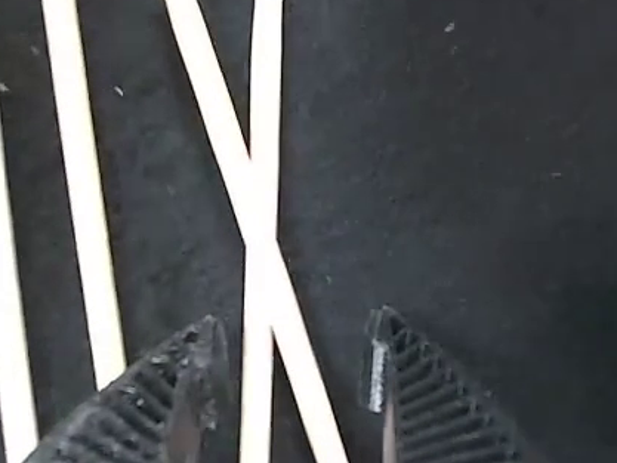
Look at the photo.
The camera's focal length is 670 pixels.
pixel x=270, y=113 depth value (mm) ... 138
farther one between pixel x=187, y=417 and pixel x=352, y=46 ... pixel x=352, y=46
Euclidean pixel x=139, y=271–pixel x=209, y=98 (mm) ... 38
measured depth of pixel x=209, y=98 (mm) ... 136
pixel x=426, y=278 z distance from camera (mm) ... 143
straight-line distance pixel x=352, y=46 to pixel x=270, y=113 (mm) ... 22
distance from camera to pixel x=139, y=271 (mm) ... 135
